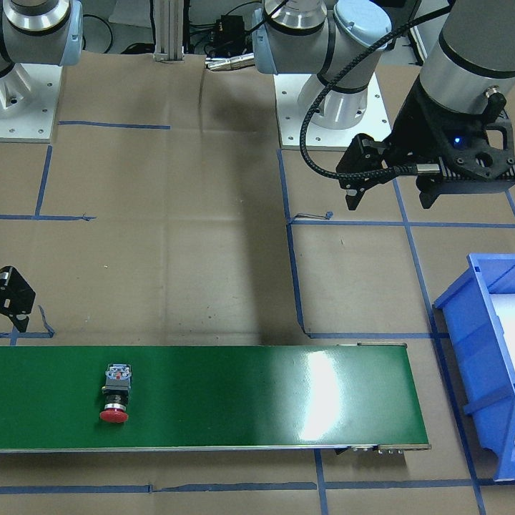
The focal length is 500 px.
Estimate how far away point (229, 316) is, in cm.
87.6
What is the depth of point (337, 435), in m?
0.72
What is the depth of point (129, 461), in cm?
74.8
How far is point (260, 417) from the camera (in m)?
0.73
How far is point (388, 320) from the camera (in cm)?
89.6
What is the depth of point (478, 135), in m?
0.43
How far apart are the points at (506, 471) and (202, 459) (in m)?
0.44
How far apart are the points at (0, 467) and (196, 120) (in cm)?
77.4
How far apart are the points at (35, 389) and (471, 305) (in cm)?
69.5
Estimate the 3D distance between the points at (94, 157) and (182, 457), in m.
0.62
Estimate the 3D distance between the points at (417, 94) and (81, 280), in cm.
63.8
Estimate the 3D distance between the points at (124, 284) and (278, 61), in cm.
51.1
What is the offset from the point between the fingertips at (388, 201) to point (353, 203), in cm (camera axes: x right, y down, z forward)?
-4.7, 0.5, -2.0
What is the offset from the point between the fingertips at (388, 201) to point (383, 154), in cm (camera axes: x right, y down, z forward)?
-3.8, -3.7, -8.8
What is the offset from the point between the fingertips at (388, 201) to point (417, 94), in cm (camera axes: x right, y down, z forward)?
-2.4, -8.2, -13.8
